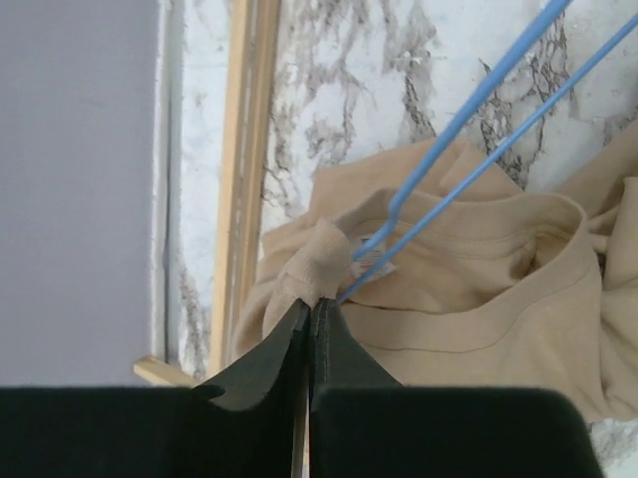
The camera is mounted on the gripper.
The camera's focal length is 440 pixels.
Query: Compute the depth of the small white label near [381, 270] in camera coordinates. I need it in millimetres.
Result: 239 millimeters
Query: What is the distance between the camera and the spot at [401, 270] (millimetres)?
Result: 242 millimeters
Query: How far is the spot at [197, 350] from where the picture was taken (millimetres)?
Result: 474 millimeters
